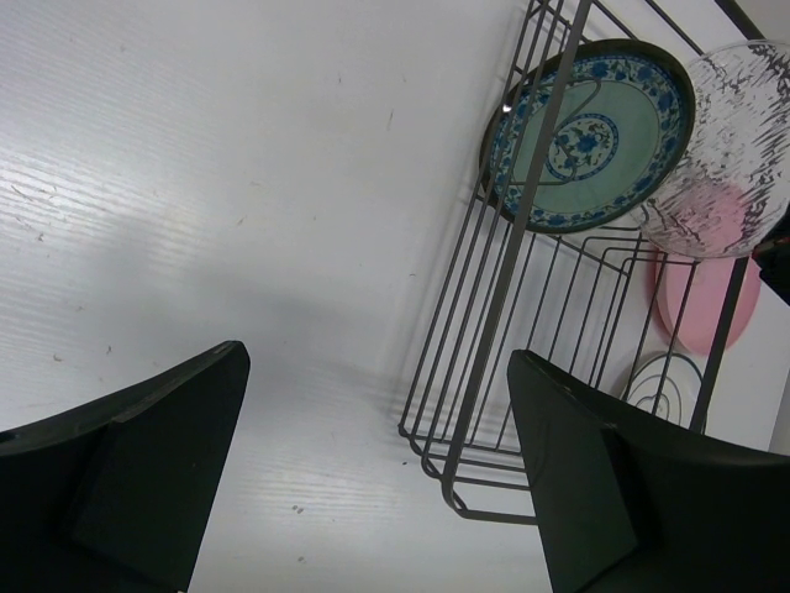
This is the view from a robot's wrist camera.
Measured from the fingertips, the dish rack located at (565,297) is 14.1 in away.
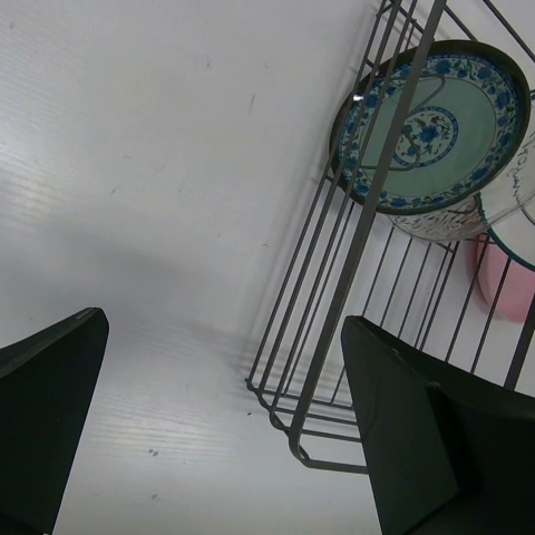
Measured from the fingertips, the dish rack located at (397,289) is 14.5 in away.
